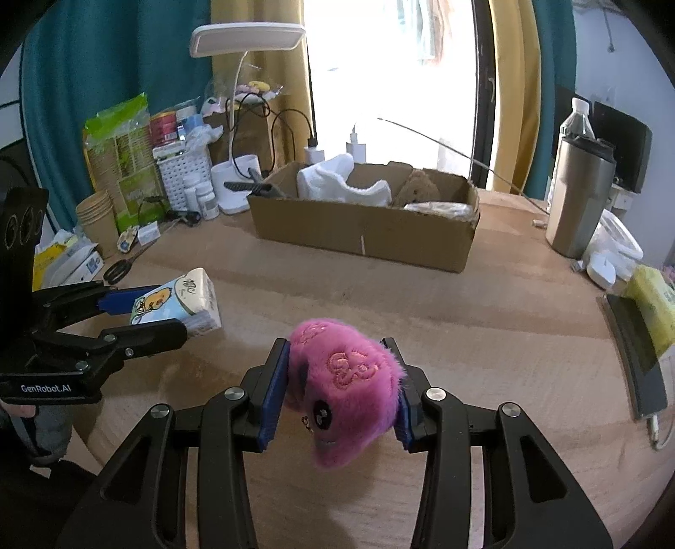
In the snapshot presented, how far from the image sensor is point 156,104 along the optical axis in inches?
17.53

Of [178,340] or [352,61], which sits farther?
[352,61]

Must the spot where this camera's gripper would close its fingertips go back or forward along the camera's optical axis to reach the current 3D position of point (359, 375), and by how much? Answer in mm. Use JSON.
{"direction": "back", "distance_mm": 46}

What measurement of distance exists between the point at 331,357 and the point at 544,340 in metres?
0.208

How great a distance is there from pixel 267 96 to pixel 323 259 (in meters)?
0.420

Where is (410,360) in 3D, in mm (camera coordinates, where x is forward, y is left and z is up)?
(185, -59, -64)

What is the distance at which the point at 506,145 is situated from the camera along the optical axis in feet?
2.279

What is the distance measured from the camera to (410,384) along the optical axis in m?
0.082

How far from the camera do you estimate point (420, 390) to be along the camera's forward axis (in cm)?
8.0

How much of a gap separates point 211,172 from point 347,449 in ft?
1.495

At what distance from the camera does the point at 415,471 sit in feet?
0.396

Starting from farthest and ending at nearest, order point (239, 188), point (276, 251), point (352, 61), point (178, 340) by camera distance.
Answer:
point (352, 61) → point (276, 251) → point (239, 188) → point (178, 340)

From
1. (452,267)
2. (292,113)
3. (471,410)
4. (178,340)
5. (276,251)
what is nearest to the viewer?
(471,410)

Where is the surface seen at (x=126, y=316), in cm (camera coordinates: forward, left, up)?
(23.9, 25.2, -4.9)

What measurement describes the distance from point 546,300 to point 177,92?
2.799 ft

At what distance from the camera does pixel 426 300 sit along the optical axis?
231mm

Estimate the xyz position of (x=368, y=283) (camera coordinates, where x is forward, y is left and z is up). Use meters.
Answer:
(0.256, -0.035, -0.007)

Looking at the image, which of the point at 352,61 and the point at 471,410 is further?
the point at 352,61

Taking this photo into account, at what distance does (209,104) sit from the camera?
0.426 meters

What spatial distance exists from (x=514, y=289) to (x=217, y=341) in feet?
0.978

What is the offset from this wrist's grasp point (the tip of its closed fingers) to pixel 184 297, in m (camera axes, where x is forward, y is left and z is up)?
(0.014, 0.094, 0.023)

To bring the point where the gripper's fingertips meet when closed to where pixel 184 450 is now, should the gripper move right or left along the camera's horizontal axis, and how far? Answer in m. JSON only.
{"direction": "left", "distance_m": 0.051}

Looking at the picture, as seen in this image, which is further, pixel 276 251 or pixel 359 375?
pixel 276 251

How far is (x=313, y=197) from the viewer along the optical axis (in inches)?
10.68

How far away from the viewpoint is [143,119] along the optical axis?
31.5 centimetres

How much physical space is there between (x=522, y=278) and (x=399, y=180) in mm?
203

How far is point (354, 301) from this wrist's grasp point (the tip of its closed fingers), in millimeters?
112
